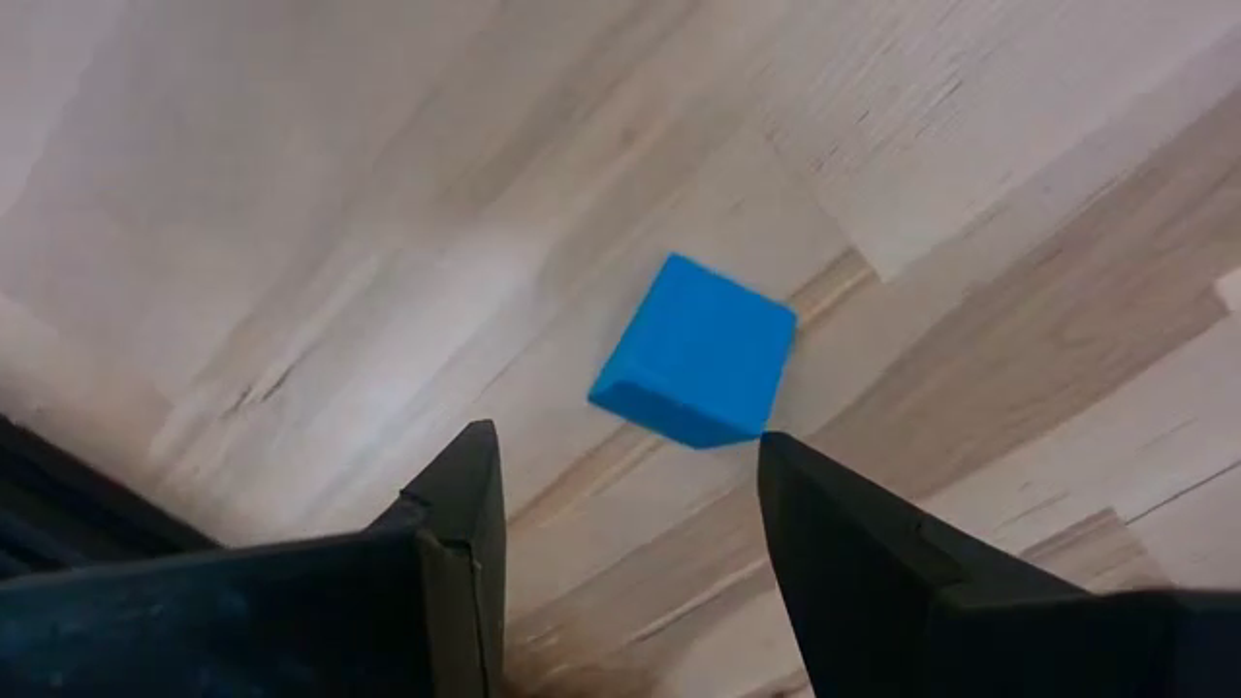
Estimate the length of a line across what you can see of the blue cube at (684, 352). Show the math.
Physical size: about 3.1 cm
Endpoints: (629, 325), (774, 396)
Size in the image = sqrt((774 - 629)^2 + (396 - 325)^2) = 161 px
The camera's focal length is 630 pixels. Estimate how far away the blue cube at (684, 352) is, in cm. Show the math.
Distance = focal length * physical size / size in the image = 630 * 3.1 / 161 = 12.1 cm
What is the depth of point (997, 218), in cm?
11.8
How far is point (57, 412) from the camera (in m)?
0.145
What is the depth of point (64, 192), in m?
0.120
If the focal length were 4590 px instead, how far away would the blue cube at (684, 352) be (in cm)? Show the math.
Distance = focal length * physical size / size in the image = 4590 * 3.1 / 161 = 88.4 cm
